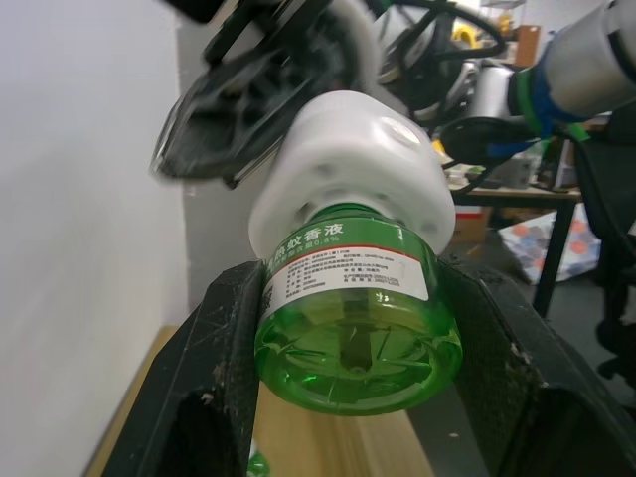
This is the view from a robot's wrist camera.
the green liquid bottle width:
0.036 m
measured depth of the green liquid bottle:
0.067 m
